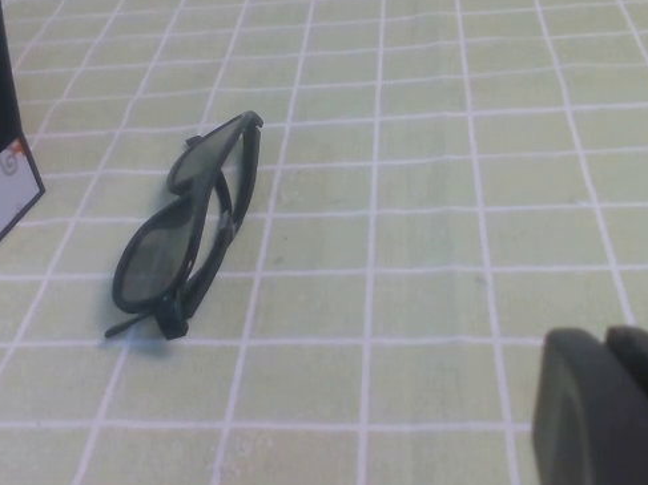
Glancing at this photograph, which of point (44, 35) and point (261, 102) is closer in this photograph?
point (261, 102)

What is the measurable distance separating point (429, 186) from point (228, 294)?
0.11m

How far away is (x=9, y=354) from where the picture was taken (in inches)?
13.19

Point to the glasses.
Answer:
(189, 227)

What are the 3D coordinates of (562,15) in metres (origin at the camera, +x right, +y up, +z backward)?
(0.146, 0.140, -0.506)

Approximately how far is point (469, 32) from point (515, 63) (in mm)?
48

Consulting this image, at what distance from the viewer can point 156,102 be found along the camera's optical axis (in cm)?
48.5

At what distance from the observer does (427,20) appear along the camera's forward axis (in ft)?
1.72

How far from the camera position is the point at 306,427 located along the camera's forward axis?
29.2cm

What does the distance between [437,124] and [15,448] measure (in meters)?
0.26

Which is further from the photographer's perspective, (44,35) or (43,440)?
(44,35)

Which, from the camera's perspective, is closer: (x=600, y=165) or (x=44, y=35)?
(x=600, y=165)

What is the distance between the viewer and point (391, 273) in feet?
1.14

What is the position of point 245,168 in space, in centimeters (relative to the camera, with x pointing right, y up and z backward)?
(-3.9, 3.7, -40.3)

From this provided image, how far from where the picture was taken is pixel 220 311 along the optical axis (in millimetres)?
341

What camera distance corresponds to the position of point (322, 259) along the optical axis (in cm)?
35.9

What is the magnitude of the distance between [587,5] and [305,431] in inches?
13.82

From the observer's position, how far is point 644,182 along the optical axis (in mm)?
375
